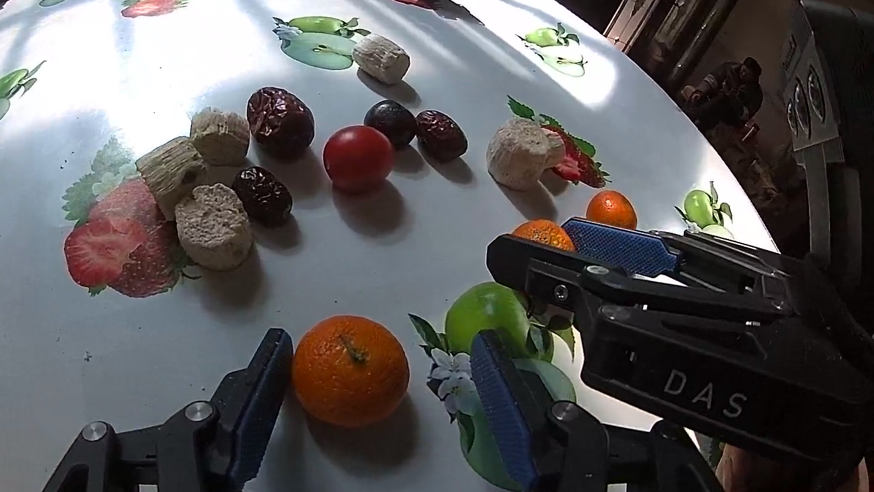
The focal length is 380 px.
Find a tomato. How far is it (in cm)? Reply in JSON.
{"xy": [358, 157], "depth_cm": 15.4}
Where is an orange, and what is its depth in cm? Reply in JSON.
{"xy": [351, 371], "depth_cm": 9.7}
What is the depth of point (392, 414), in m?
0.119
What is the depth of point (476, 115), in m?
0.234
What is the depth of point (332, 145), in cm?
15.6
